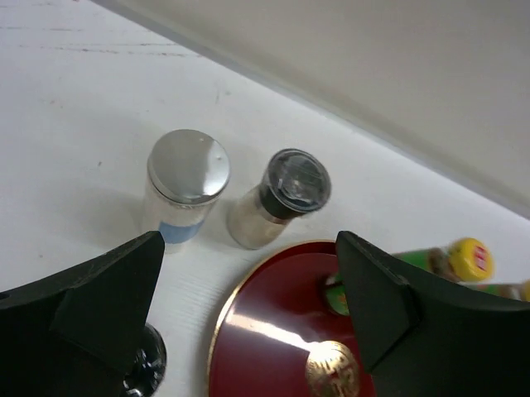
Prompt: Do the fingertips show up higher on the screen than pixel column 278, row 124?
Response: No.

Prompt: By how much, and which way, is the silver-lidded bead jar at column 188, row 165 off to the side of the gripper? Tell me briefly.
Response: About 4.6 cm to the left.

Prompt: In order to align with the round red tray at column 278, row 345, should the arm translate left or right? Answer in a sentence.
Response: The answer is right.

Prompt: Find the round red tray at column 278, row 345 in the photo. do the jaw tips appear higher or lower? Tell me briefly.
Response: The jaw tips are higher in the photo.

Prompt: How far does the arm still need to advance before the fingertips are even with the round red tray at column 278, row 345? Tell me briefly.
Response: 2.1 cm from the fingertips.

